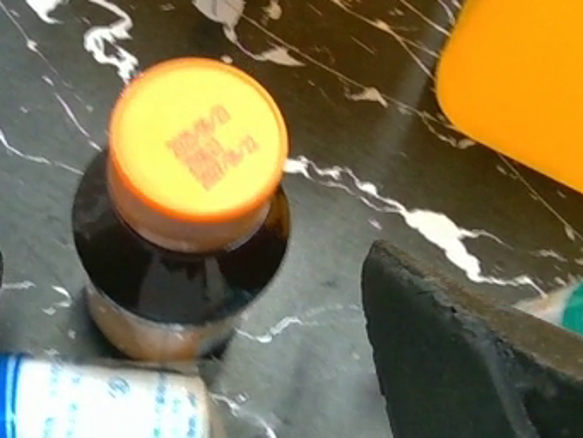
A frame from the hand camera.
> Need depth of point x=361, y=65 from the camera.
Its depth is about 238 millimetres.
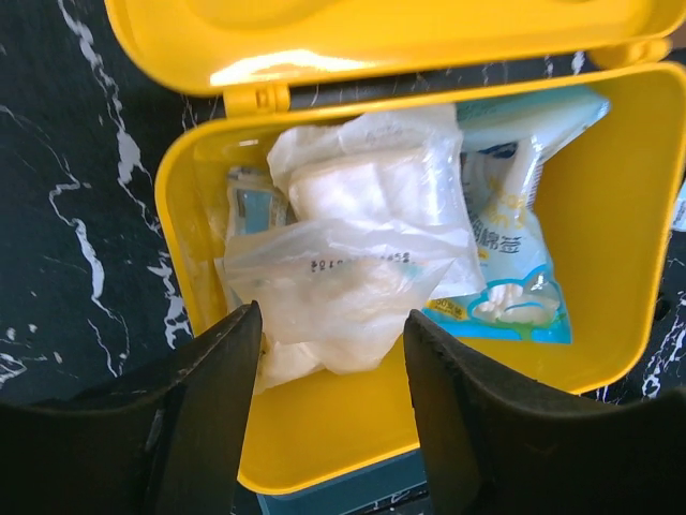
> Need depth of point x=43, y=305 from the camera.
Its depth is about 247 millimetres.
